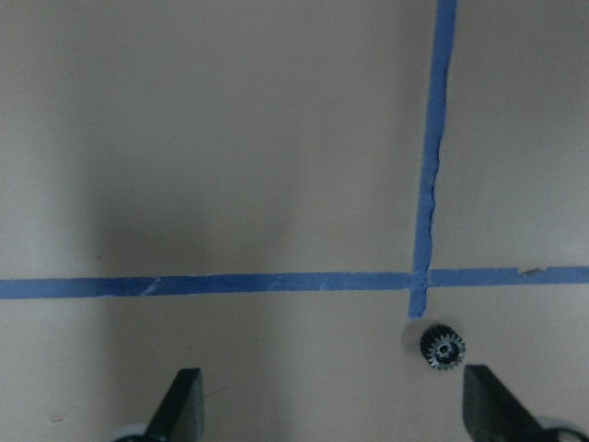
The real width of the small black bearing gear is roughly 0.9 in.
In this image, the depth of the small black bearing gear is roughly 9.1 in.
